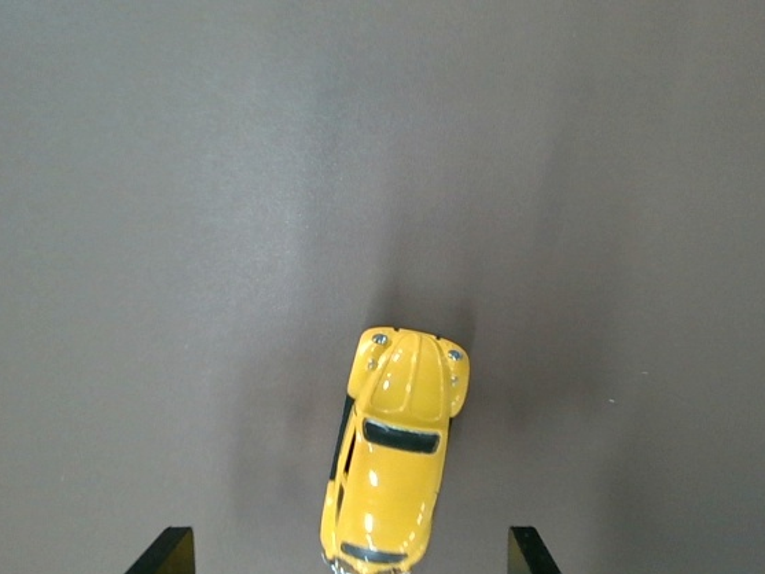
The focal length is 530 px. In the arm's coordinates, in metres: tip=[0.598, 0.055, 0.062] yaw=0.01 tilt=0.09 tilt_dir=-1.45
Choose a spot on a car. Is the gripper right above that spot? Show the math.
Car: at (393, 456)
Going straight down, the gripper lands at: (357, 483)
Offset right in the image ~ 0.014 m
Offset up in the image ~ 0.010 m
Image right, in the arm's axes = (cos(yaw), sin(yaw)) = (cos(0.01), sin(0.01)) = (1.000, 0.010)
Image up, in the arm's axes = (-sin(yaw), cos(yaw)) = (-0.010, 1.000)
Move = offset right * image right + offset up * image up = 0.014 * (1.000, 0.010) + 0.010 * (-0.010, 1.000) = (0.014, 0.010) m
Target = tip + move = (0.598, 0.055) + (0.014, 0.010) = (0.612, 0.065) m
Length of the move = sqrt(0.014**2 + 0.010**2) = 0.017 m
Lined up (within 0.02 m)? 0.017 < 0.02, so yes
